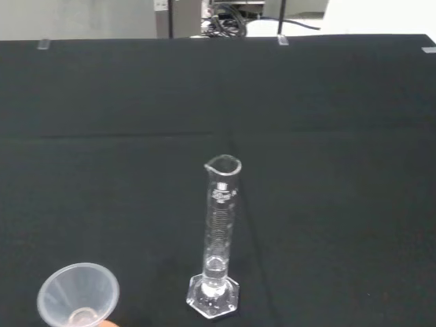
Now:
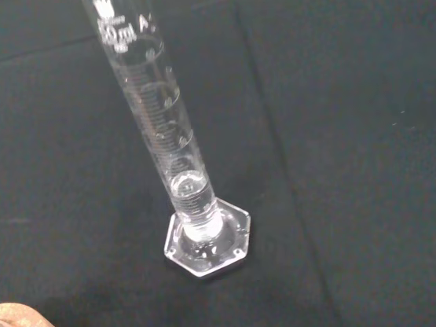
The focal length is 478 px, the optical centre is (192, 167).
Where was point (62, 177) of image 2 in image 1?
[113, 236]
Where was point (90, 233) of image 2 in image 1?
[136, 278]
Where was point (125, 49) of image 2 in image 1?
[222, 202]
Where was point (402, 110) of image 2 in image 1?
[329, 237]
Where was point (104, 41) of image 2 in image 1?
[213, 197]
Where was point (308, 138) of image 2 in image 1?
[274, 243]
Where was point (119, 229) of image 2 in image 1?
[155, 280]
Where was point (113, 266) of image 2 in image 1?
[153, 303]
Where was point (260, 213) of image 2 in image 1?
[244, 285]
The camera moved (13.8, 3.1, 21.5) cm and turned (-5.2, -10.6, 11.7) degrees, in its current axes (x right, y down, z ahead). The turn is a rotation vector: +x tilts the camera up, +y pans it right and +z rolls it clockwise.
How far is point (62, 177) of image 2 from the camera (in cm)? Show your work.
In image 1: (113, 236)
Lens distortion: small
Without the rotation = (113, 236) rotated by (5.2, 10.6, -11.7) degrees = (213, 197)
Disparity in x = 213 - 62 = 151 px
Pixels from centre = 213 - 192 = 21 px
Depth = (focal length · move right - pixels from centre · move ahead) / disparity = (478 · 13.8 - 21 · 21.5) / 151 = (6596.4 - 451.5) / 151 = 6144.9 / 151 = 40.7 cm
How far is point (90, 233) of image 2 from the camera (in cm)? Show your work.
In image 1: (136, 278)
Lens distortion: small
Without the rotation = (136, 278) rotated by (5.2, 10.6, -11.7) degrees = (243, 233)
Disparity in x = 243 - 90 = 153 px
Pixels from centre = 243 - 192 = 51 px
Depth = (focal length · move right - pixels from centre · move ahead) / disparity = (478 · 13.8 - 51 · 21.5) / 153 = (6596.4 - 1096.5) / 153 = 5499.9 / 153 = 35.9 cm
